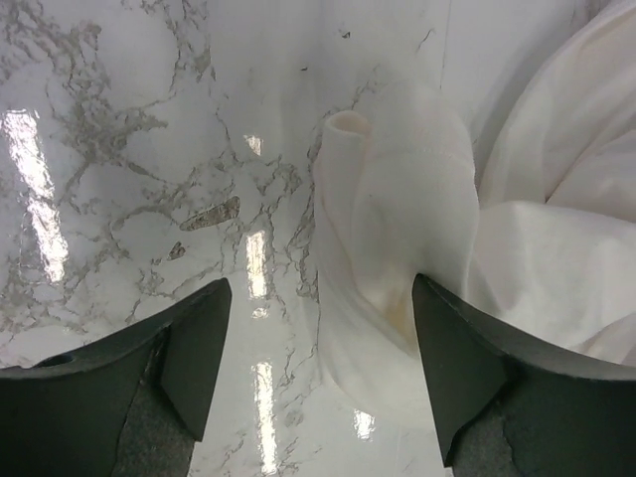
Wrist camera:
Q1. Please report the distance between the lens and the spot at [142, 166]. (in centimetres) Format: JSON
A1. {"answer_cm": 15}

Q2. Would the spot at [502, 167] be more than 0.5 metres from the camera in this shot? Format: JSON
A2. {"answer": false}

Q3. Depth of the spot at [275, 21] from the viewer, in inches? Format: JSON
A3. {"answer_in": 6}

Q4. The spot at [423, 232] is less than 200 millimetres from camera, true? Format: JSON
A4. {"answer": true}

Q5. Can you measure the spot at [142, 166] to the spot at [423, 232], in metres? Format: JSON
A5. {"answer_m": 0.11}

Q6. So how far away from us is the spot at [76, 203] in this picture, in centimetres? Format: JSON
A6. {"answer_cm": 14}

